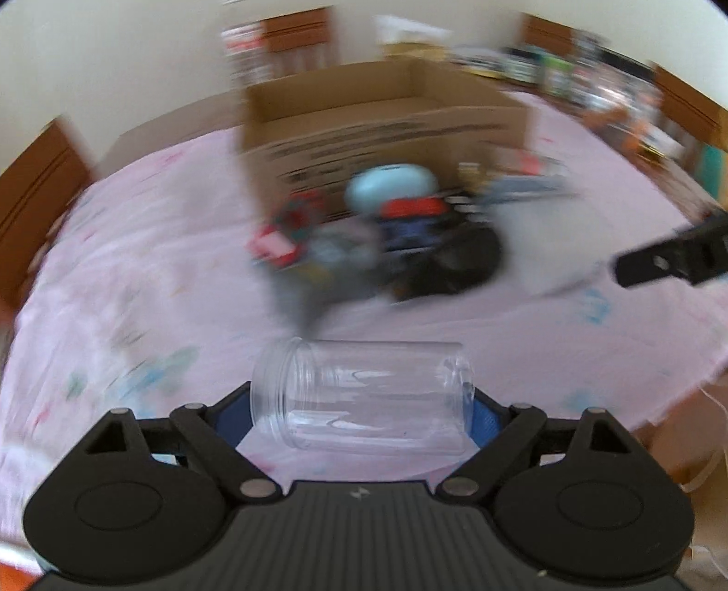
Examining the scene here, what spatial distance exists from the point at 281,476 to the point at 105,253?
289mm

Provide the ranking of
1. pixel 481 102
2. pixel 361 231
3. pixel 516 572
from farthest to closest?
1. pixel 481 102
2. pixel 361 231
3. pixel 516 572

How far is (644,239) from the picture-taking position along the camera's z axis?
0.245 meters

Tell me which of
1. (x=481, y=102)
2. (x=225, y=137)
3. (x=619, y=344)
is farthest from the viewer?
(x=225, y=137)

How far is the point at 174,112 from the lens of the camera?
0.587 metres

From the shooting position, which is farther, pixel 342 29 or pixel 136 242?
pixel 342 29

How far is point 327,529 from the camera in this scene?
47 millimetres

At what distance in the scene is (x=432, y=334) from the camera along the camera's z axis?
0.201 meters

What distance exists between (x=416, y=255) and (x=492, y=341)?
0.070 meters

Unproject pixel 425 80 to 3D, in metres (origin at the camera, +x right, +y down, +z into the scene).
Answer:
(0.088, -0.307, 0.416)

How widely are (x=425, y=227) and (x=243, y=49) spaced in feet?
1.598

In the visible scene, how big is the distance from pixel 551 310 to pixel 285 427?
0.592ft

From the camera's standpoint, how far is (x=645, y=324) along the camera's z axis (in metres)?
0.189

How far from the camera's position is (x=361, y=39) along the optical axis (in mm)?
1115

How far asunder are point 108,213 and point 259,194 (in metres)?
0.259

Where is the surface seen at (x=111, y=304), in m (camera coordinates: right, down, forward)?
(-0.210, 0.006, 0.231)

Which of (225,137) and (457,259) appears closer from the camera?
(457,259)

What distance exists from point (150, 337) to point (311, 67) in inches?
50.83

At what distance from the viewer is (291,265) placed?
0.199m

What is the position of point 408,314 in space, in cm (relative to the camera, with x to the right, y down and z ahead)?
(2.8, 1.1, 21.1)

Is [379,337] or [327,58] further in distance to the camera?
[327,58]

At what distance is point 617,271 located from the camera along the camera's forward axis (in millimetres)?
145

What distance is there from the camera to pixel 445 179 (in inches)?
10.90
